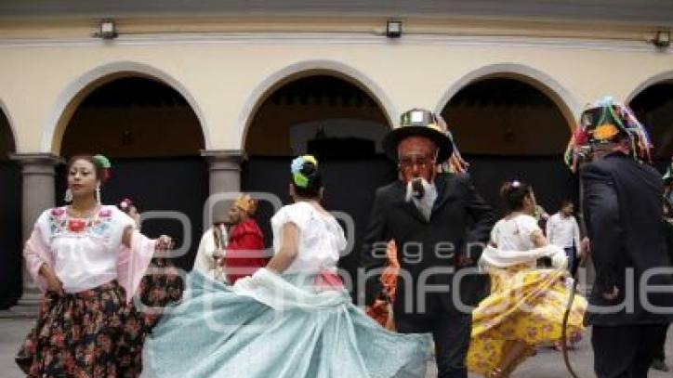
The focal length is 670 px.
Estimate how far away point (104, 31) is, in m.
9.508
